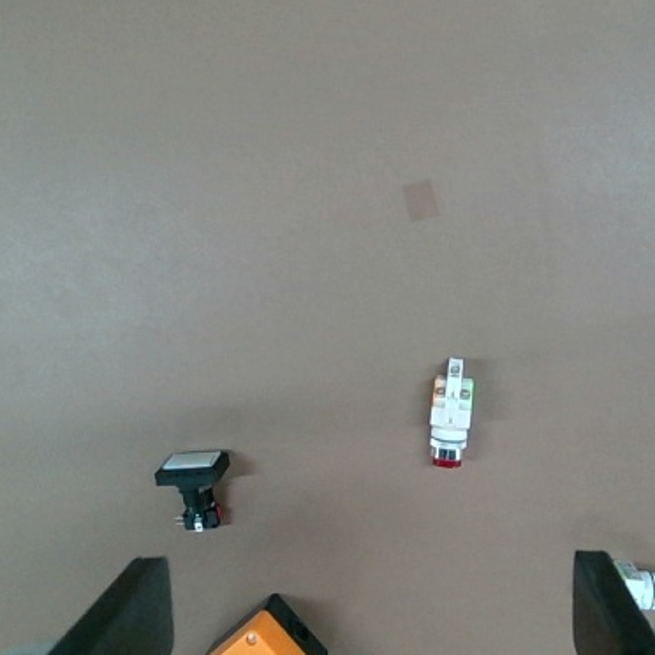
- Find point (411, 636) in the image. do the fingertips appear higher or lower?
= higher
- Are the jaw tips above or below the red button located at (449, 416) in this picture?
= below
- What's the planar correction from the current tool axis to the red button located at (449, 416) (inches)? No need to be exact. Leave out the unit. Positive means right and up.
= 1, -2
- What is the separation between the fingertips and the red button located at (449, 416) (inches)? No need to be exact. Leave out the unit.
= 14
